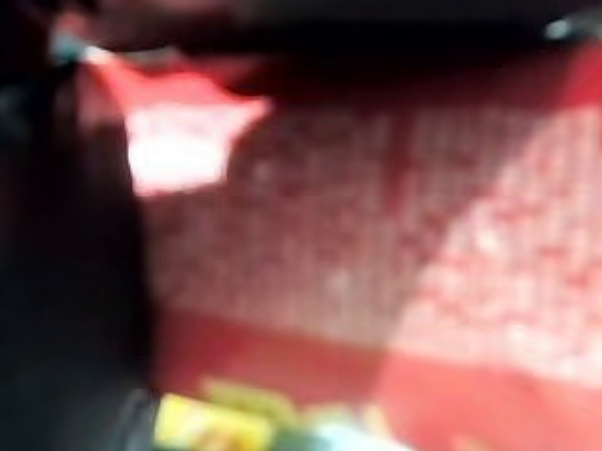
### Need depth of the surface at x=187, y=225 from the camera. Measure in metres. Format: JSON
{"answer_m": 0.09}

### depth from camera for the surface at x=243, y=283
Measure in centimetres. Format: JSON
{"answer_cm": 8}

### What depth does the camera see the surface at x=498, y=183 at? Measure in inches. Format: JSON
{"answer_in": 3}

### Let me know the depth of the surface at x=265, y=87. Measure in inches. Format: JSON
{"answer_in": 3}

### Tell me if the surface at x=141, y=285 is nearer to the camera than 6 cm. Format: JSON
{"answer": false}

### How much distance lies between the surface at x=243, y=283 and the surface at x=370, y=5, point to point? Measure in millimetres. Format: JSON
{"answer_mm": 41}

